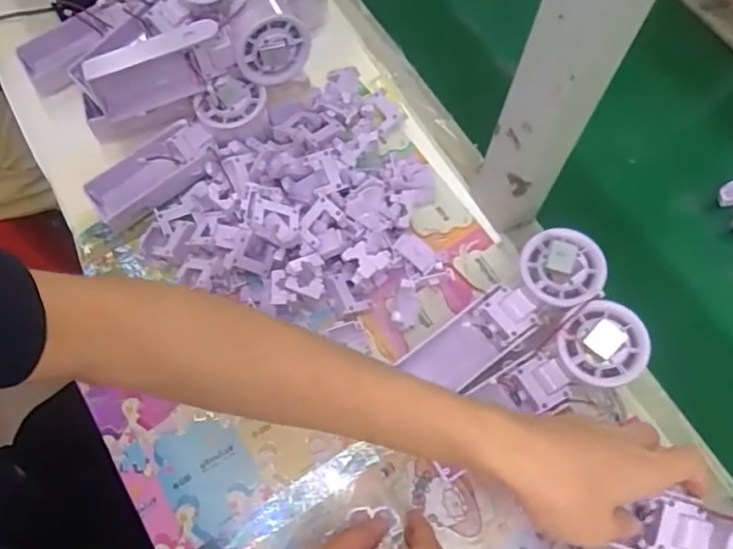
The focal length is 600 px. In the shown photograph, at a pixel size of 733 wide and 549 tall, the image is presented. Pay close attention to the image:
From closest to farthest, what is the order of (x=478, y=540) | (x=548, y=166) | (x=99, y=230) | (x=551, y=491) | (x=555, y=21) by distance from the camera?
(x=551, y=491), (x=555, y=21), (x=478, y=540), (x=548, y=166), (x=99, y=230)

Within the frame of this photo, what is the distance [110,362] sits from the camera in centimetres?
29.6

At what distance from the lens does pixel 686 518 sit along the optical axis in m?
0.37

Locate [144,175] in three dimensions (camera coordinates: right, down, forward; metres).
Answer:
(-0.189, -0.083, 0.503)

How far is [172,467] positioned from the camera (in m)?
0.42

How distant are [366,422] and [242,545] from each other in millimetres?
160

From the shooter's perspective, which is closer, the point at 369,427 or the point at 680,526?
the point at 369,427

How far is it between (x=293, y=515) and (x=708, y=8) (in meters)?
0.64

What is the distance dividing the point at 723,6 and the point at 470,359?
0.48 meters

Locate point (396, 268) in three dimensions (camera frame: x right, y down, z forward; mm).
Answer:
(23, -4, 475)

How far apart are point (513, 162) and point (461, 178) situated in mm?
87

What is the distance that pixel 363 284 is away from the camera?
468 mm

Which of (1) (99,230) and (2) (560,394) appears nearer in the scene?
(2) (560,394)

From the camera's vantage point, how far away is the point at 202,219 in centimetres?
48.1

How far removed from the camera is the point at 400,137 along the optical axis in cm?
52.3

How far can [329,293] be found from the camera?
46.2 centimetres

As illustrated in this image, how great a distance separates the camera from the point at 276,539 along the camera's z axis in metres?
0.40

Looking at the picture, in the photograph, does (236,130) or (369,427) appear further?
(236,130)

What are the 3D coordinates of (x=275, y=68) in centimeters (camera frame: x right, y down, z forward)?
(-7.3, -16.2, 47.9)

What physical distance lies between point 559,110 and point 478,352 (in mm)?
176

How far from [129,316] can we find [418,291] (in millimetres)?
238

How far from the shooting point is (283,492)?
409 millimetres

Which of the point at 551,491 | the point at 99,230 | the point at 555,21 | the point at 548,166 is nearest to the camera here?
the point at 551,491
